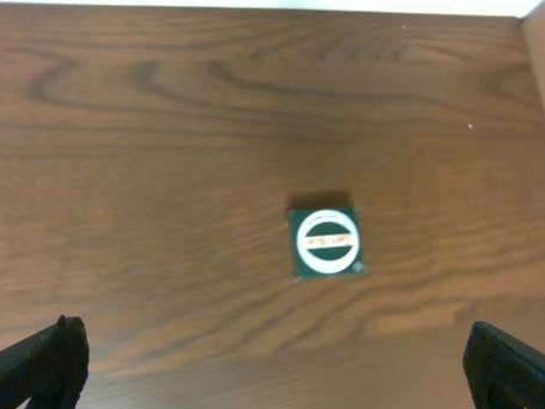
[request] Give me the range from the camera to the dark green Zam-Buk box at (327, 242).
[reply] 341 mm
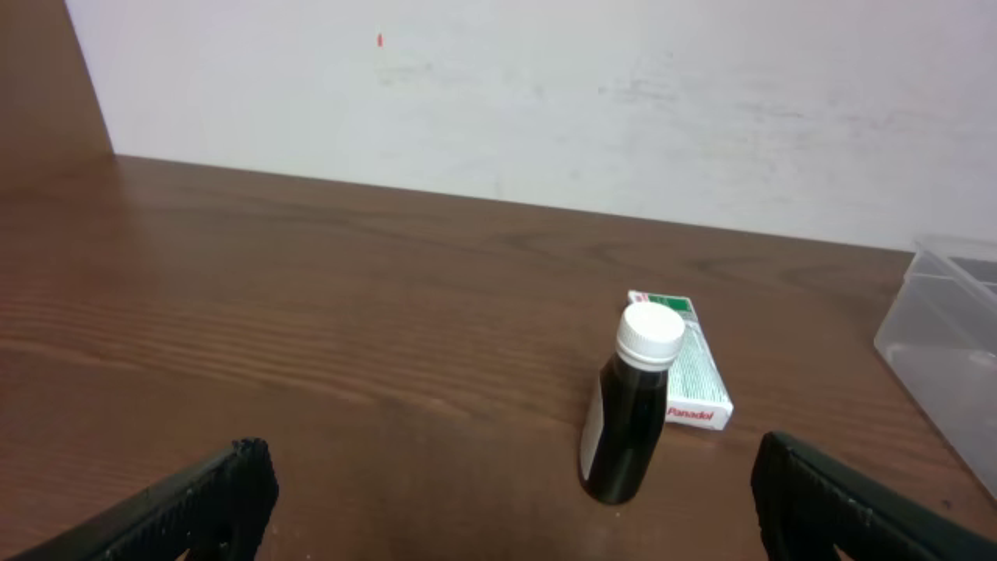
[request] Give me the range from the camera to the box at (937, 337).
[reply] 366 mm
